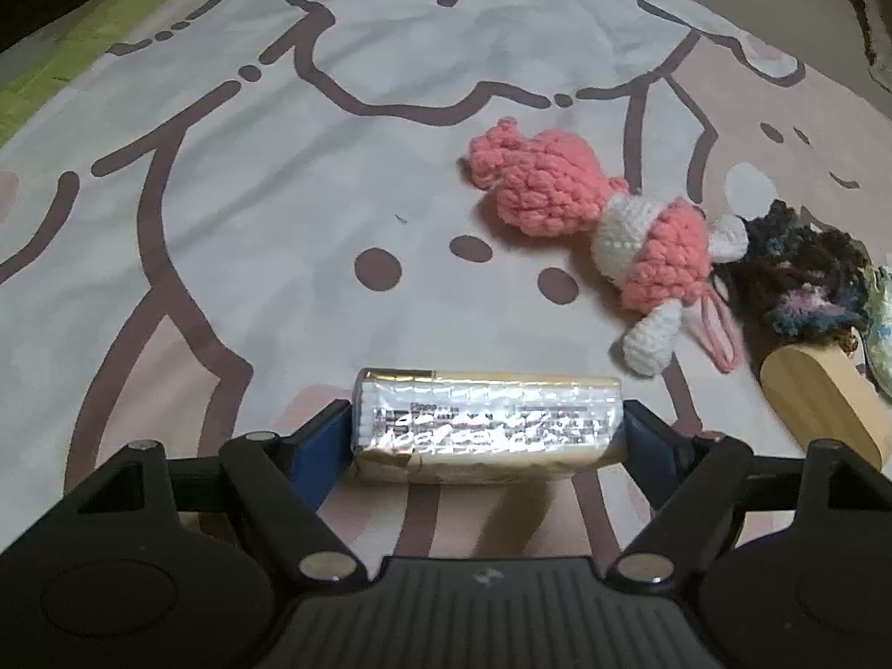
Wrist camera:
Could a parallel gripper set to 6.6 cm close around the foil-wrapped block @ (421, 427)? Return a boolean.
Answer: True
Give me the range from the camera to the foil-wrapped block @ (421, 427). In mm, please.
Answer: 123
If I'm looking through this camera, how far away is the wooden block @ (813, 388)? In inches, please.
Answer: 8.7
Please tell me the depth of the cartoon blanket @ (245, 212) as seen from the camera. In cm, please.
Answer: 21.1
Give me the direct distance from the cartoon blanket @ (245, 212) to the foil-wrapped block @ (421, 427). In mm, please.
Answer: 140
